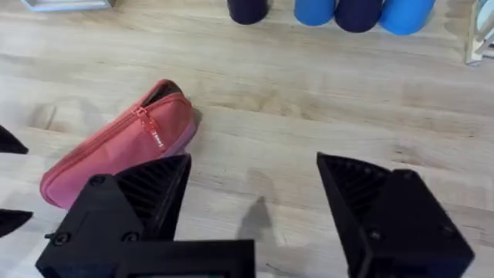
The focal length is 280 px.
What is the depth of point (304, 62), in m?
0.481
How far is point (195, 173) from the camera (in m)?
0.430
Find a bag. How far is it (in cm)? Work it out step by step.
Position in the image: (116, 150)
Endpoints: (56, 206), (189, 101)
Size in the image = √((189 − 56)² + (206 − 101)²) = 169 px
Actual size ≈ 22.5 cm
Distance from the camera = focal length × actual size ÷ size in the image = 280 × 22.5 ÷ 169 = 37.3 cm
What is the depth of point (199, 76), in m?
0.494
